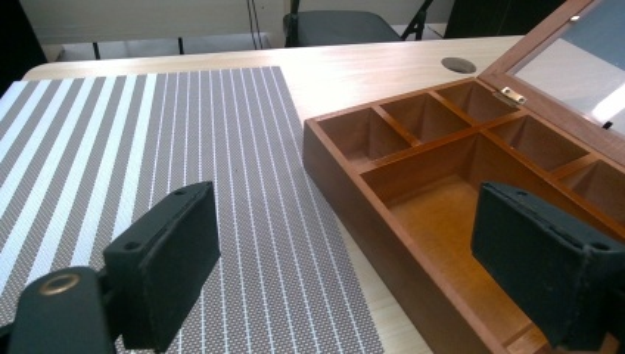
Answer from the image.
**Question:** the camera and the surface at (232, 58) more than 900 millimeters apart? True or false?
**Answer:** False

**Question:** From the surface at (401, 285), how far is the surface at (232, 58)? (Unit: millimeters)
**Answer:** I'd say 361 millimeters.

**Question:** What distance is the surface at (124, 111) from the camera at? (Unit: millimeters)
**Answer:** Maybe 331 millimeters.

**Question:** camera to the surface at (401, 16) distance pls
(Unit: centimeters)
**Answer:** 153.1 centimeters from the camera.

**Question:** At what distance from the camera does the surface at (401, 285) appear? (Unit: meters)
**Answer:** The camera is 0.196 meters from the surface at (401, 285).

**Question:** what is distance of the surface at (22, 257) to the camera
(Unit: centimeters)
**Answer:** The surface at (22, 257) sits about 21.3 centimeters away.

